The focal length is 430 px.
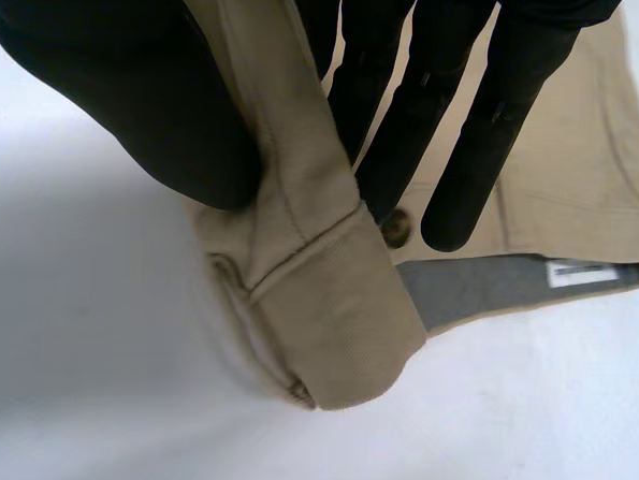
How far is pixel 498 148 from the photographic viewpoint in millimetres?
121

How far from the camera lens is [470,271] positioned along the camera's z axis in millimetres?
246

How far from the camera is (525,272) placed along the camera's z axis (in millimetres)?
256

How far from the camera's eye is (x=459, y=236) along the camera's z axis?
0.129m

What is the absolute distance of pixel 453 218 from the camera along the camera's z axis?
12.7 centimetres

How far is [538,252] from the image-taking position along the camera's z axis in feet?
0.857

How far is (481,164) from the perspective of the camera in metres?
0.123
